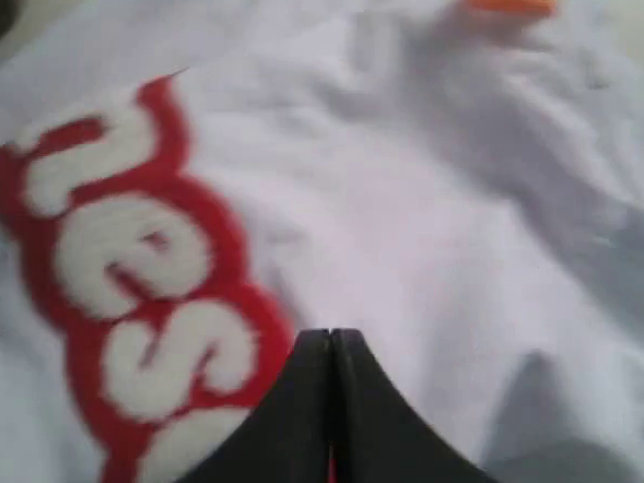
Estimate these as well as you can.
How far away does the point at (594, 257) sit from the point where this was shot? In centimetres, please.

Somewhere near 20.9 centimeters.

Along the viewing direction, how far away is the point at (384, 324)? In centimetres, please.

It's 18.9 centimeters away.

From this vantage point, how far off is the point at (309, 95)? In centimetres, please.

Close to 20.3 centimeters.

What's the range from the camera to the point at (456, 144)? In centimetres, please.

21.5 centimeters.

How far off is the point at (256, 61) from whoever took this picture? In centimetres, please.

Close to 19.9 centimeters.

